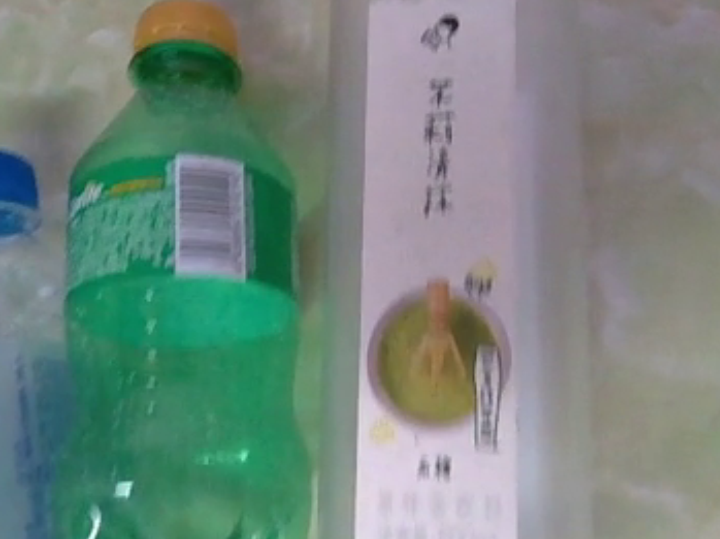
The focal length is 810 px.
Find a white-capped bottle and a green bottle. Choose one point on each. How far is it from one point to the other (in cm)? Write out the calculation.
White-capped bottle: at (454, 480), depth: about 15.8 cm
Green bottle: at (184, 476), depth: about 17.6 cm
Offset in the image plane: about 5.7 cm
Depth offset = 17.6 - 15.8 = 1.8 cm
Total distance = sqrt(offset in the image plane^2 + depth offset^2) = sqrt(5.7^2 + 1.8^2) = 6.0 cm
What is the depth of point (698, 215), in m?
0.208
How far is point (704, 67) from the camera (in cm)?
21.2
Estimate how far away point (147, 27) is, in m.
0.228
